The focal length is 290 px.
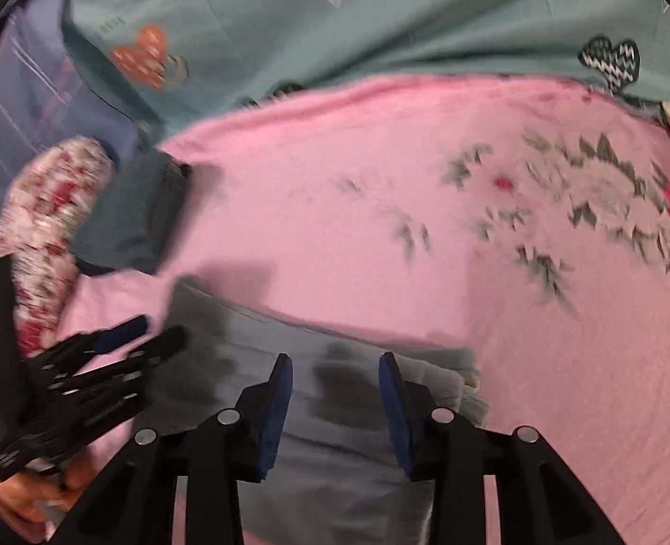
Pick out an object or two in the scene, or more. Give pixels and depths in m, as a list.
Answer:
- pants (336, 452): 0.146 m

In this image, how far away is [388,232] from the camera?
0.229m

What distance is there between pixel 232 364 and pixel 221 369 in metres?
0.010

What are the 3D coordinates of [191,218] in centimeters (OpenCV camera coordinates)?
(-17.8, -6.8, 32.8)

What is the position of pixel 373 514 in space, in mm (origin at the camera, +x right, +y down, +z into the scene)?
(21, 134, 120)

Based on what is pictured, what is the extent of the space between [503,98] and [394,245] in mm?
253

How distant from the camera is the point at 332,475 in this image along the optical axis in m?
0.139

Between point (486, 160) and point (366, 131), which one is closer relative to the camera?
point (486, 160)

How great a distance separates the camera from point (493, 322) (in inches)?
6.62

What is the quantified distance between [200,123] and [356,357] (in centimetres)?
41.1

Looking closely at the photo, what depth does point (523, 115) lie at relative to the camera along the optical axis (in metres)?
0.248

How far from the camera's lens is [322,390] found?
162 mm

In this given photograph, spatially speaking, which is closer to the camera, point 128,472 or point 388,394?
point 128,472

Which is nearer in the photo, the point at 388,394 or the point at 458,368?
the point at 388,394

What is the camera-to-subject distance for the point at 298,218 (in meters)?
0.266

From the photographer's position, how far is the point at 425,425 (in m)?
0.073

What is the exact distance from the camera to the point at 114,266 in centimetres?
28.3

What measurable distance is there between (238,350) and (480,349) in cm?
16.4
